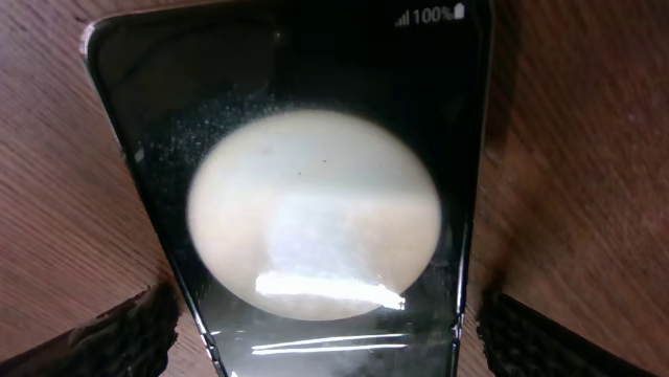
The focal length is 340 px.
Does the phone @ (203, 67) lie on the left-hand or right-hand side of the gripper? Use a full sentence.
In the photo, the phone @ (203, 67) is found to the left of the gripper.
